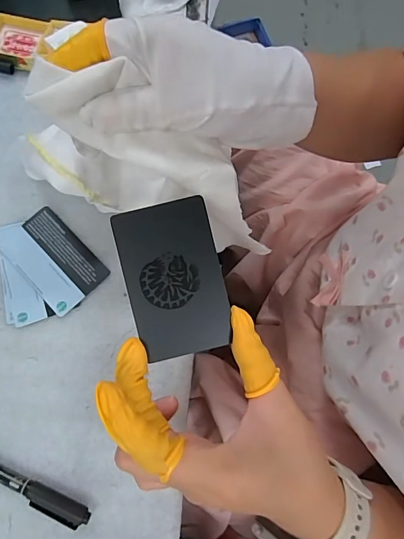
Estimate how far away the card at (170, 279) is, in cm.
22.3
